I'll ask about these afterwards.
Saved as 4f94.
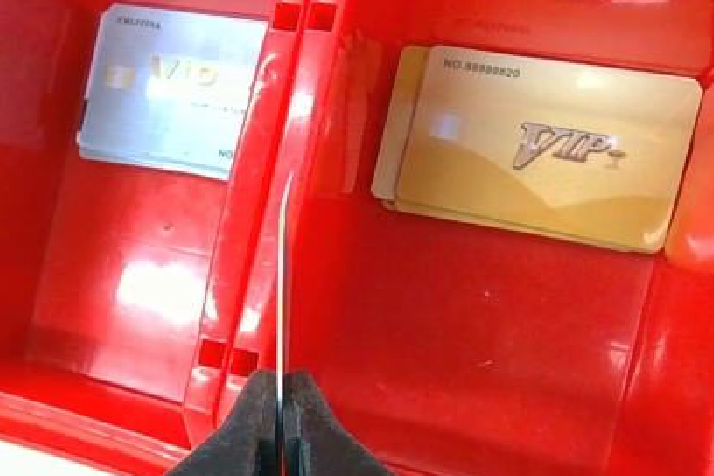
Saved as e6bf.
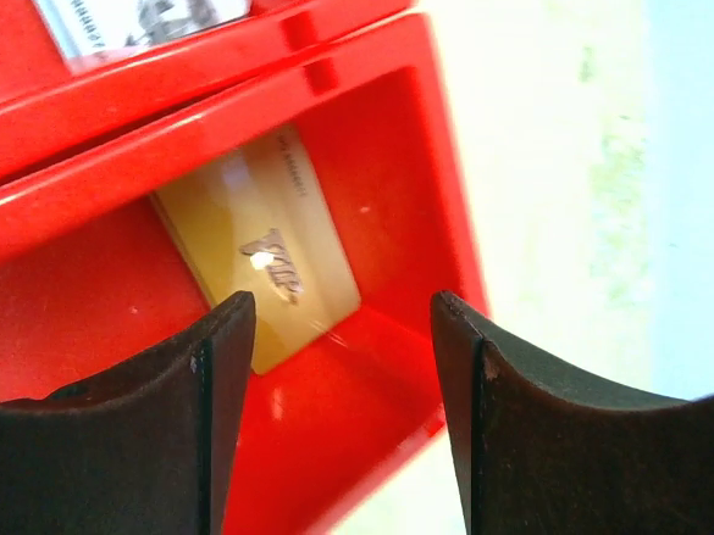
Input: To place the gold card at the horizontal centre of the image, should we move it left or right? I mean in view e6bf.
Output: Right.
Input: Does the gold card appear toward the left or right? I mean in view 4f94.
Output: Right.
